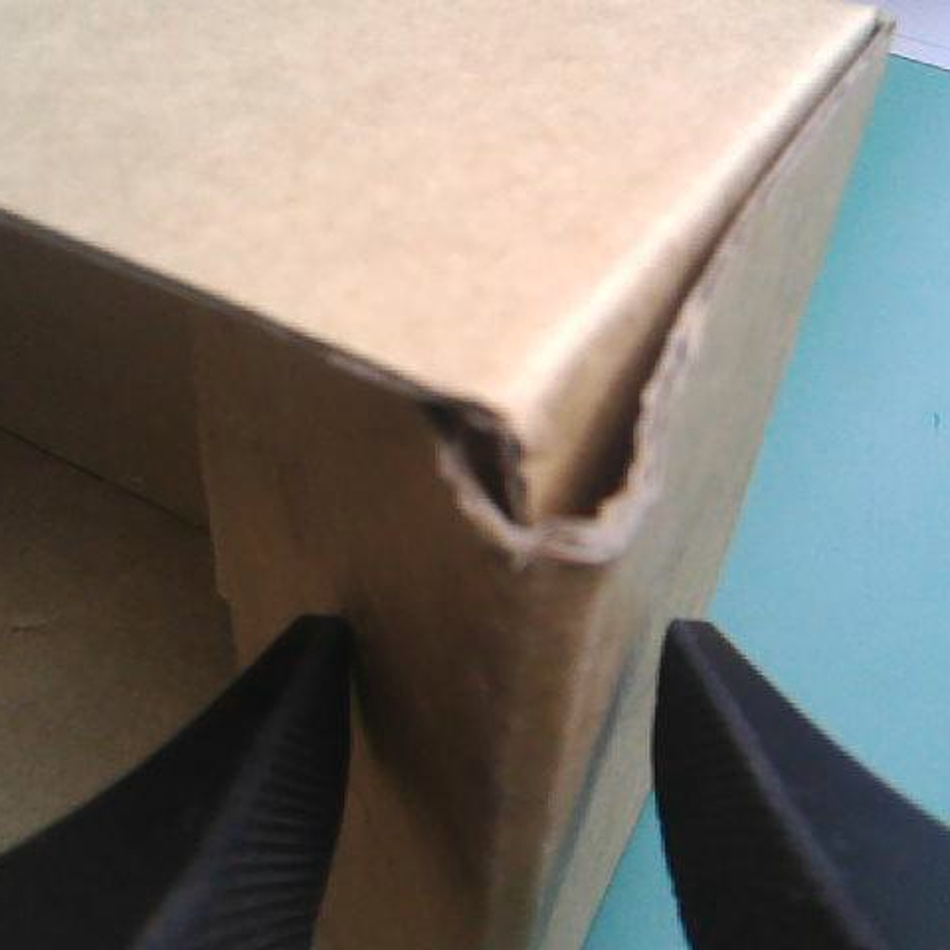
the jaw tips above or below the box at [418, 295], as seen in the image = below
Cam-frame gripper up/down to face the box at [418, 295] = up
